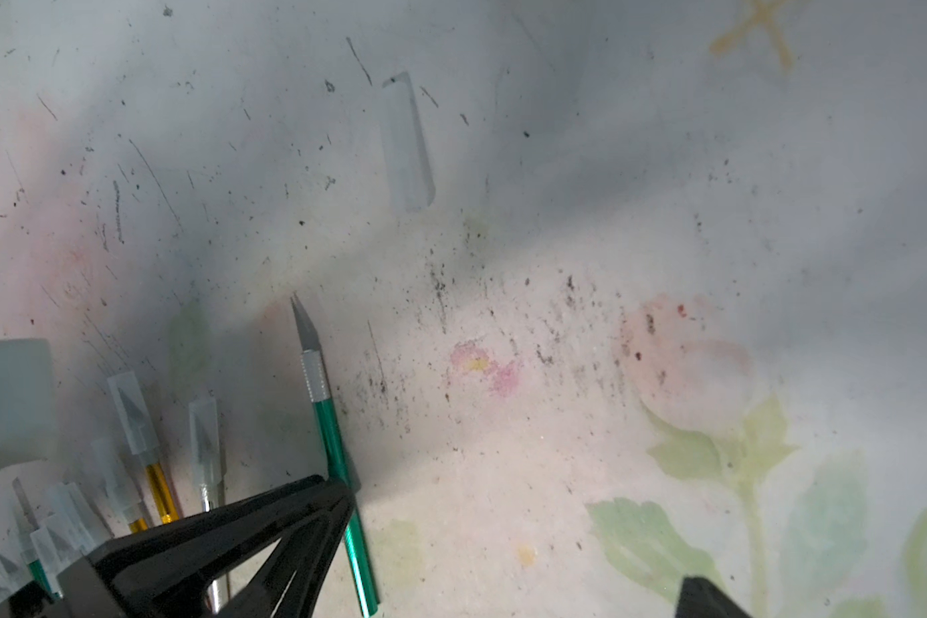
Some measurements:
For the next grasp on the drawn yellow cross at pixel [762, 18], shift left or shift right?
Right
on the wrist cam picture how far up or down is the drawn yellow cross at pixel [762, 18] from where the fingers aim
Up: 10.7 cm
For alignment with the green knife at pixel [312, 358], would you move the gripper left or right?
Left
